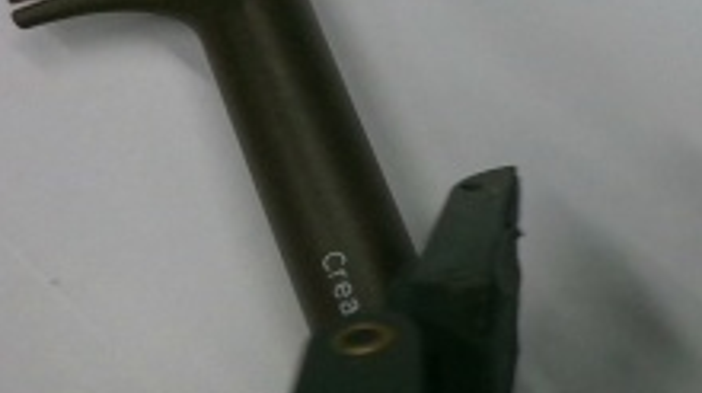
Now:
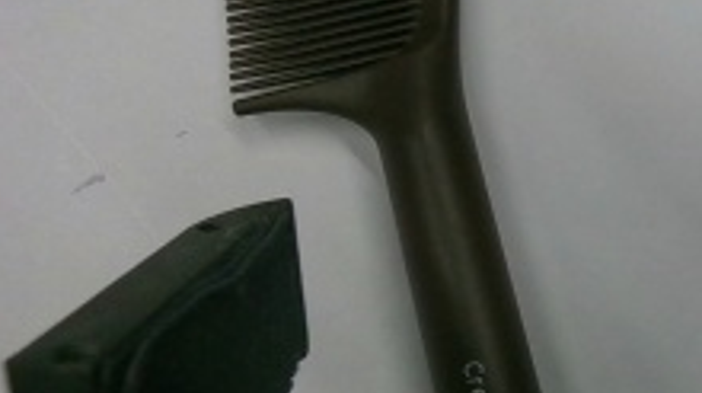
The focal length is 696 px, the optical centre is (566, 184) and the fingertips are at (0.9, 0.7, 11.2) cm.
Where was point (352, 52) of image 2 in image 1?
out of view
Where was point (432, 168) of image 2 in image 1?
[258, 42]
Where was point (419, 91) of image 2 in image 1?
out of view
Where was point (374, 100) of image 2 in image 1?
out of view
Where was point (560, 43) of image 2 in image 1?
out of view
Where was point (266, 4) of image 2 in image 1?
out of view
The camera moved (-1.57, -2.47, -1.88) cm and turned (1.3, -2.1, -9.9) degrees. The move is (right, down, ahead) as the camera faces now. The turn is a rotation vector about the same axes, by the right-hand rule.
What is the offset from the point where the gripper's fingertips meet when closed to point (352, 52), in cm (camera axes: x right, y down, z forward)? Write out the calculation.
In image 1: out of view, so can't triangulate
Depth ≈ 14.4 cm
Right of the camera = (x − centre x) × depth ÷ focal length = (352 − 566) × 14.4 ÷ 696 = -4.4 cm
Down from the camera = (y − centre y) × depth ÷ focal length = (52 − 184) × 14.4 ÷ 696 = -2.7 cm
From the fingertips = (right, down, depth) − fingertips = (-4.4, -2.7, 14.4) − (0.9, 0.7, 11.2) = (-5.3, -3.4, 3.2) cm
Between the fingers? no
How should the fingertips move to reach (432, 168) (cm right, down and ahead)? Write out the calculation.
In image 1: (258, 42)
Lens distortion: small
Without the rotation = (258, 42) rotated by (-1.3, 2.1, 9.9) degrees = (316, 13)
Shift in y = 13 − 168 = -155 px
Pixels from centre = 13 − 184 = -171 px
Depth = (focal length × move down − pixels from centre × move ahead) ÷ shift = (696 × (-2.47) − (-171) × (-1.88)) ÷ (-155) = (-1719.12 − 321.48) ÷ (-155) = -2040.6 ÷ (-155) = 13.2 cm
Right of the camera = (x − centre x) × depth ÷ focal length = (432 − 566) × 13.2 ÷ 696 = -2.5 cm
Down from the camera = (y − centre y) × depth ÷ focal length = (168 − 184) × 13.2 ÷ 696 = -0.3 cm
From the fingertips = (right, down, depth) − fingertips = (-2.5, -0.3, 13.2) − (0.9, 0.7, 11.2) = (-3.4, -1.0, 2.0) cm
Between the fingers? no
